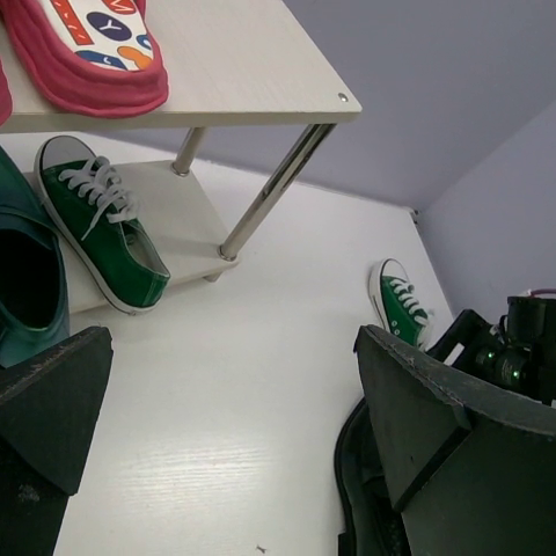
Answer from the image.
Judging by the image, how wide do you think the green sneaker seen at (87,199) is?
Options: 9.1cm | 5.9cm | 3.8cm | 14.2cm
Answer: 9.1cm
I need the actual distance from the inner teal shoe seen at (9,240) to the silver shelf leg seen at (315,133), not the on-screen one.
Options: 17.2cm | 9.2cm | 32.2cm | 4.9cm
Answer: 32.2cm
